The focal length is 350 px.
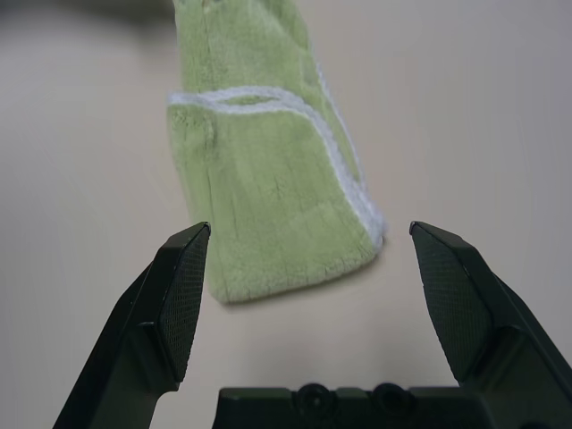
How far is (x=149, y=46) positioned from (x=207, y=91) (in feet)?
0.271

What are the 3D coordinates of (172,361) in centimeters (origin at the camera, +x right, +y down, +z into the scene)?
(-2.7, 3.6, 8.6)

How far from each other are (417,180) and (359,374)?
0.155 m

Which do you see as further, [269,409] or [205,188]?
[205,188]

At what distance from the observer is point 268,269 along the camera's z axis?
25.0cm

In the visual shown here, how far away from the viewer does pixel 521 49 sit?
0.323 meters

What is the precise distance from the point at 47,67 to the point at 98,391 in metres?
0.315

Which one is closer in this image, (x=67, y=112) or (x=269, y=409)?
(x=269, y=409)

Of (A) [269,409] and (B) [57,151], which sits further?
(B) [57,151]

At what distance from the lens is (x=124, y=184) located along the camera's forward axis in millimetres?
268

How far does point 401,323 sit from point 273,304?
9.3 cm

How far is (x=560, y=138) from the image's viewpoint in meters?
0.296

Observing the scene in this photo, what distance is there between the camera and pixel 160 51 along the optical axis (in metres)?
0.309

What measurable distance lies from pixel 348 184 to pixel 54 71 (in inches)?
10.15

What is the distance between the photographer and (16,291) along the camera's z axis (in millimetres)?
241

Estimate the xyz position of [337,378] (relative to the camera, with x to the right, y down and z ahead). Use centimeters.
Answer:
(3.9, 11.4, 24.3)

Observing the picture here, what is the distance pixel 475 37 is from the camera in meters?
0.329

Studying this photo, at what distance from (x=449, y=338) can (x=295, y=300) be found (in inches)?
6.53

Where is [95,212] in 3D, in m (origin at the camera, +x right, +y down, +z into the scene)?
(-0.138, -0.001, 0.259)

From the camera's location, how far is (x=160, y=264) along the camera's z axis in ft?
0.309

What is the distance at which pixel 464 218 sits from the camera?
10.81 inches
